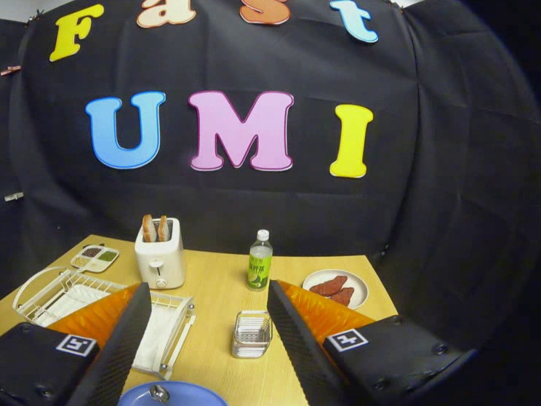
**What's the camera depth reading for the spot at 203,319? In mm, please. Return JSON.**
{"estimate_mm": 511}

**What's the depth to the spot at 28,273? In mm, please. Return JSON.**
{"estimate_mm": 616}

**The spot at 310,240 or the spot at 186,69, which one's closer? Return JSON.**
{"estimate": "spot at 186,69"}

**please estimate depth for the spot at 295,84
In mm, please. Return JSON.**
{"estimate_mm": 725}

